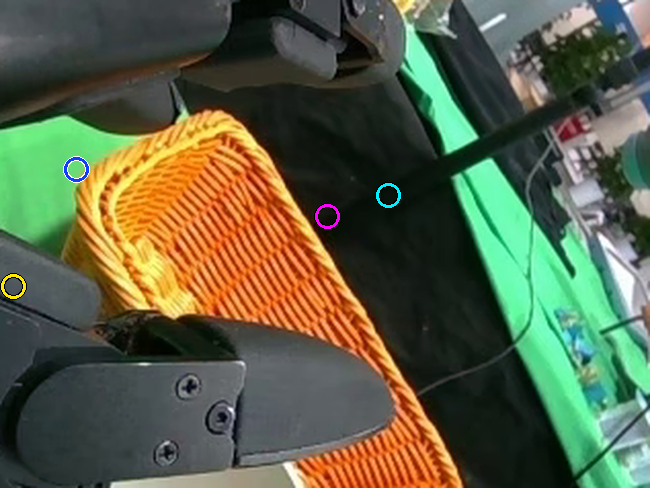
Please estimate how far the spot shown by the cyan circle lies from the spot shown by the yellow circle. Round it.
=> 90 cm.
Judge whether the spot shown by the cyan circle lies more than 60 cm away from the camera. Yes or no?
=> Yes.
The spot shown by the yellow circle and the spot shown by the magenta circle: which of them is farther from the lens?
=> The spot shown by the magenta circle.
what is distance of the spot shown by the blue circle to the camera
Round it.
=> 45 cm.
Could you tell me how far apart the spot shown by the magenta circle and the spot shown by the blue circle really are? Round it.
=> 58 cm.
